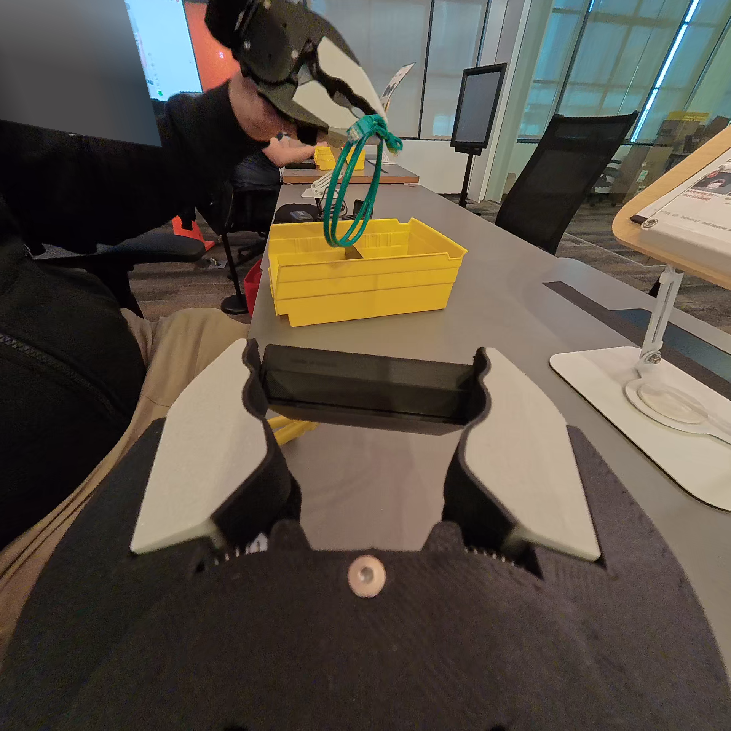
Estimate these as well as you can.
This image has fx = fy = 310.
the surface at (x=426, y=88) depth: 413.3 cm.
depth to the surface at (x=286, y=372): 10.7 cm.
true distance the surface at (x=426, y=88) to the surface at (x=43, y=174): 531.7 cm.
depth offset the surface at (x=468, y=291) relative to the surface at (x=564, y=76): -352.9 cm.
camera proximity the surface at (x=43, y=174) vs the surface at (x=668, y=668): The surface at (x=668, y=668).
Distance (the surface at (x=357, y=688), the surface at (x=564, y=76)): 627.1 cm.
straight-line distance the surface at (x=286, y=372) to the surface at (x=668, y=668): 10.4 cm.
